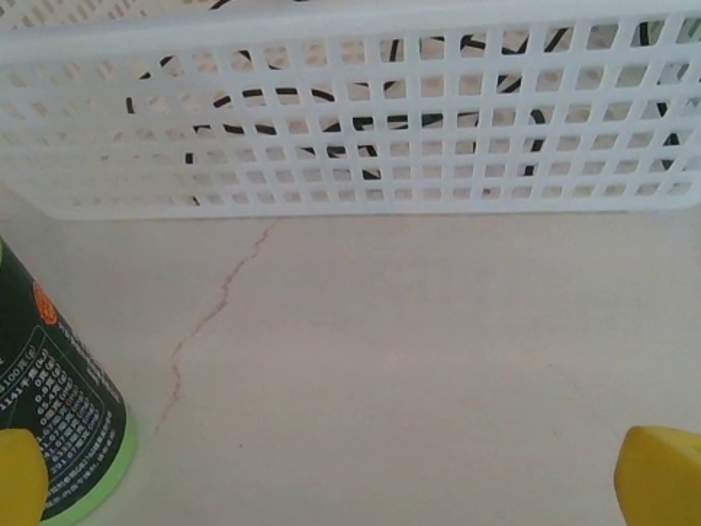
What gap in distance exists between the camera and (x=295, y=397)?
186 millimetres

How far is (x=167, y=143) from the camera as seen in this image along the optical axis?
187 mm

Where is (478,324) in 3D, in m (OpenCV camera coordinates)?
(0.043, 0.021, 0.197)

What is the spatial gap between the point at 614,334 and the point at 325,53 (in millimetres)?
127

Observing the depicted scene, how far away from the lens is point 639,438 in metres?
0.091

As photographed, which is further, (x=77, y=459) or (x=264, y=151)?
(x=264, y=151)

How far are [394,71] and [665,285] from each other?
0.122 meters

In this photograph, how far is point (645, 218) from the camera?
0.220 m

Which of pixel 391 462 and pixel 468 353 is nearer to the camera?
pixel 391 462

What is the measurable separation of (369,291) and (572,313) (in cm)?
7.0

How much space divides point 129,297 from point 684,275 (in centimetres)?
20.3

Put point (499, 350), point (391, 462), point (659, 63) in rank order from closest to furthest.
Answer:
point (659, 63), point (391, 462), point (499, 350)

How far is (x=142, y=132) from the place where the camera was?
19.3 centimetres

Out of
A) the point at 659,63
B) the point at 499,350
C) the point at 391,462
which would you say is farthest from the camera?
the point at 499,350

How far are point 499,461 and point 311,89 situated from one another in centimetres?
11.8

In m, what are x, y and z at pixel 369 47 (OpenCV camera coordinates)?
(0.005, -0.054, 0.142)

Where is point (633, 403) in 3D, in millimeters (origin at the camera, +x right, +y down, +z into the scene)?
(83, 41, 173)

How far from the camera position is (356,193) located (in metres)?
0.213

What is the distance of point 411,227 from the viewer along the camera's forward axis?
0.229 metres

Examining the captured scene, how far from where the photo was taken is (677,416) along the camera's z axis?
16.9 centimetres

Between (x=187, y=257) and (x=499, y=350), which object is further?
(x=187, y=257)

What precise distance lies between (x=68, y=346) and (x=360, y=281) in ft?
0.344

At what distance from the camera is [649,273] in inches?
8.01
